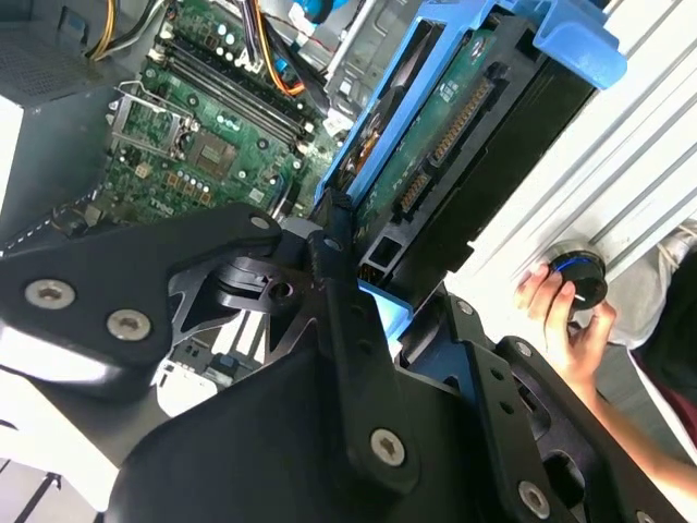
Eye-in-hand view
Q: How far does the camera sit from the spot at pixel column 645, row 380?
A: As far as I can tell, the spot at pixel column 645, row 380 is 94.3 centimeters from the camera.
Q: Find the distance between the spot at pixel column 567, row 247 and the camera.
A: The depth of the spot at pixel column 567, row 247 is 46.9 centimeters.
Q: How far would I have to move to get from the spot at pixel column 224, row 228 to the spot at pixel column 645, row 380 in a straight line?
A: The vector from the spot at pixel column 224, row 228 to the spot at pixel column 645, row 380 has a length of 112.2 centimeters.
